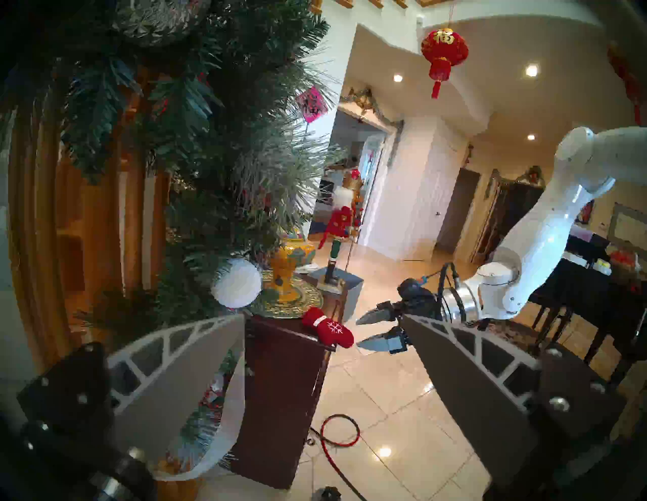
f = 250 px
the red paper lantern at (443, 52) z distance from camera: 172 cm
further back: the surface at (430, 397) or the surface at (263, 207): the surface at (430, 397)
the surface at (360, 138)–the red paper lantern at (443, 52) distance: 242 cm
distance camera to the surface at (447, 222): 532 cm
